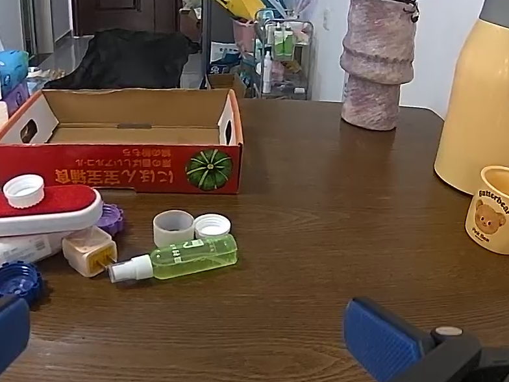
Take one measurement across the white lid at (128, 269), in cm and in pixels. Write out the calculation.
Actual size ≈ 4.2 cm
Opposite edges: (109, 274), (151, 265)
Apparent size = √((151 - 109)² + (274 - 265)²) = 43 px
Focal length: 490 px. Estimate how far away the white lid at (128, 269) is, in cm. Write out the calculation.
Distance from the camera = focal length · actual size / apparent size = 490 · 4.2 / 43 = 47.9 cm
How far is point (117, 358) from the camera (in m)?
0.390
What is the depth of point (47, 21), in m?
4.094
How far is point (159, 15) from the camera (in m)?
4.890
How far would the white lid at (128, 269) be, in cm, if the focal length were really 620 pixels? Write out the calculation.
Distance from the camera = focal length · actual size / apparent size = 620 · 4.2 / 43 = 60.6 cm
